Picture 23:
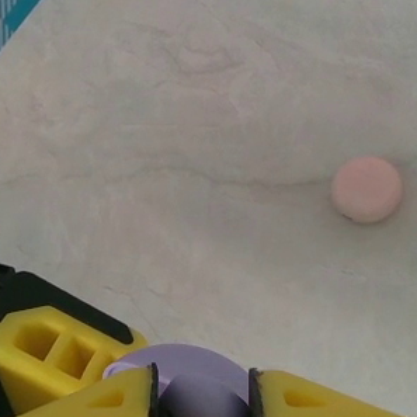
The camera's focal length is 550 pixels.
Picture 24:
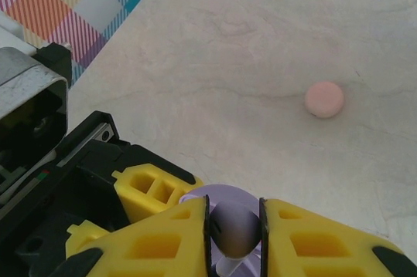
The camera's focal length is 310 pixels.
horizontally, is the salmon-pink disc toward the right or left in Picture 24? Right
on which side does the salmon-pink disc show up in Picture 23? Right
